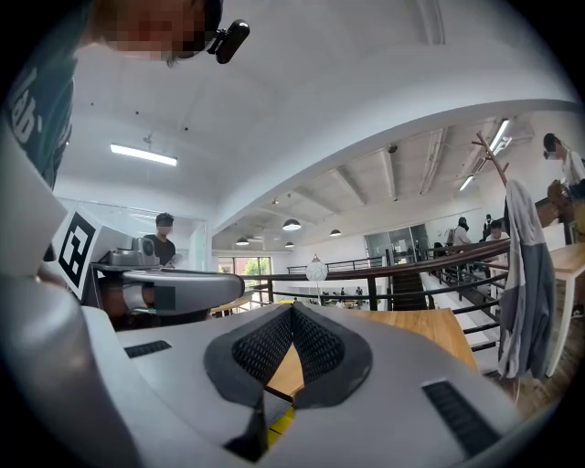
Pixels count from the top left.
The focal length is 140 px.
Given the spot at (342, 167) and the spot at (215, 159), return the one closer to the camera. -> The spot at (215, 159).
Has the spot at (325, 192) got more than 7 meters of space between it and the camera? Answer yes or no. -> No.
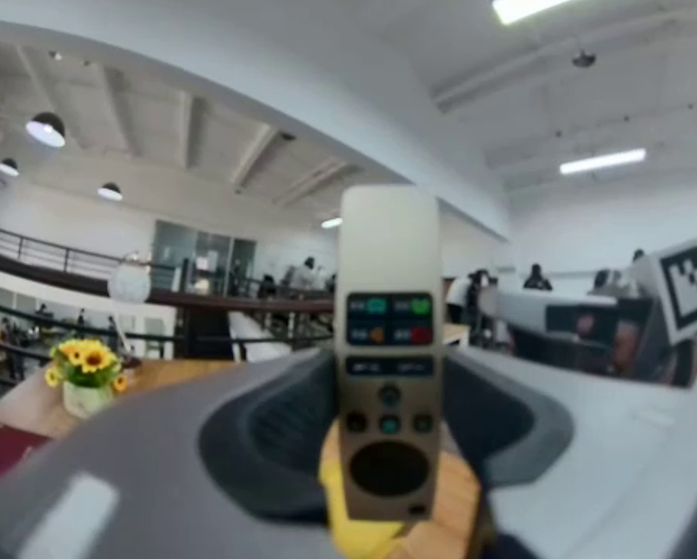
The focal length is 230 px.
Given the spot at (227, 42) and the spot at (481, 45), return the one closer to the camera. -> The spot at (227, 42).
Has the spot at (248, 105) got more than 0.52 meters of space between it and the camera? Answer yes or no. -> Yes.
